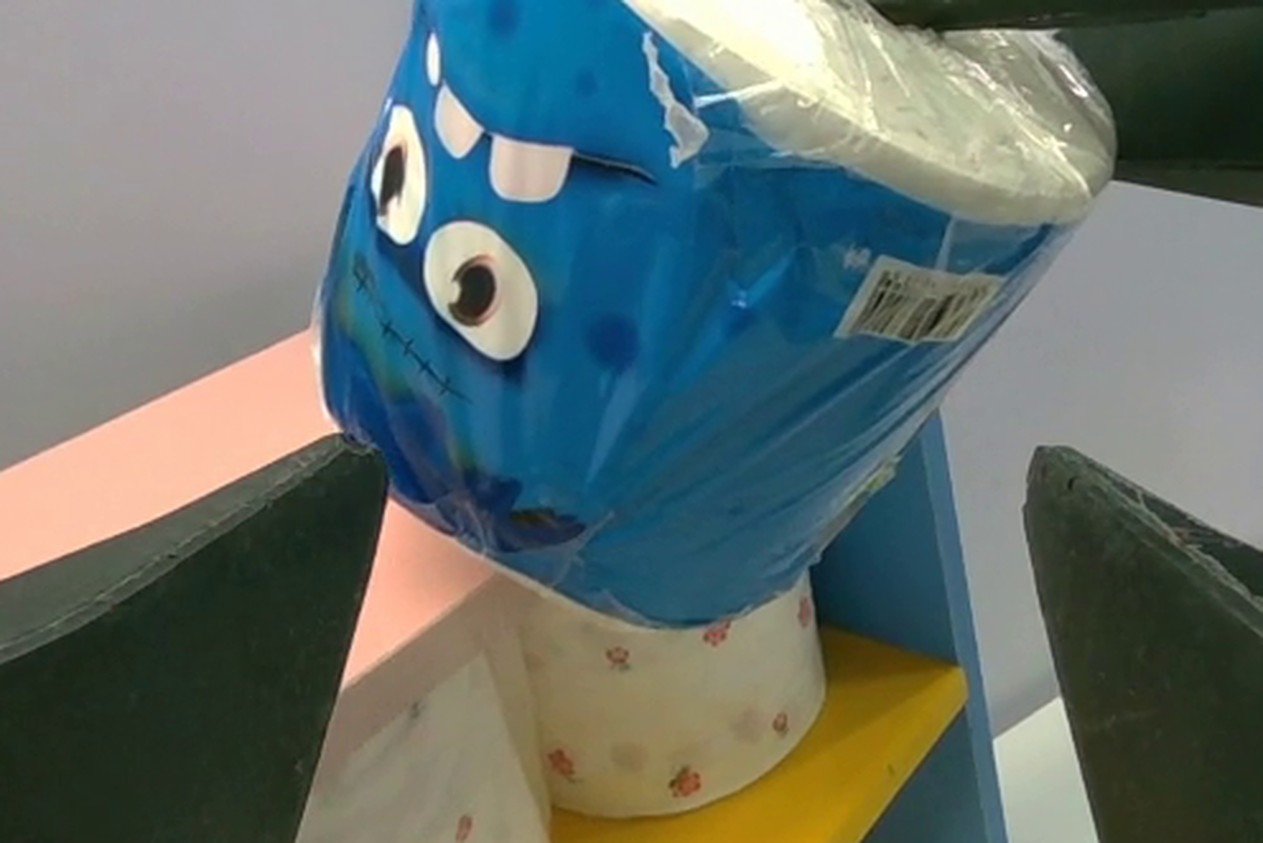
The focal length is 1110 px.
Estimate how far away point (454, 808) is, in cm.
23.7
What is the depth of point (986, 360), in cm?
62.4
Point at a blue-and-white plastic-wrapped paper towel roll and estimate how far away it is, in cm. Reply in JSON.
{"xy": [714, 199], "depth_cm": 13.7}
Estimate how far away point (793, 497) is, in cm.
17.6
